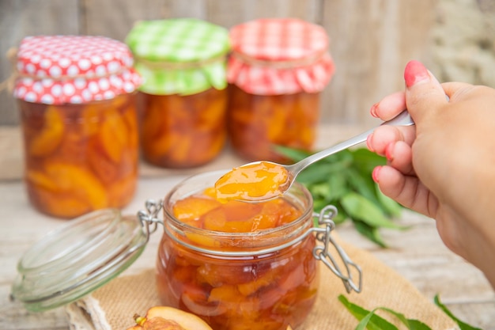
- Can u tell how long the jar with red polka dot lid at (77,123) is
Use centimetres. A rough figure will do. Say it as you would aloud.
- thirteen centimetres
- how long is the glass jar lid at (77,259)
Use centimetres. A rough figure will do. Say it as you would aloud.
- nine centimetres
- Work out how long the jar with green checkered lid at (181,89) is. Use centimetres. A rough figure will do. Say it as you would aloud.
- twelve centimetres
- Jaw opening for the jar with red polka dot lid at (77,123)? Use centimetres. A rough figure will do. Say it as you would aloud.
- eight centimetres
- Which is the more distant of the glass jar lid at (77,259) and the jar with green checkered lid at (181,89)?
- the jar with green checkered lid
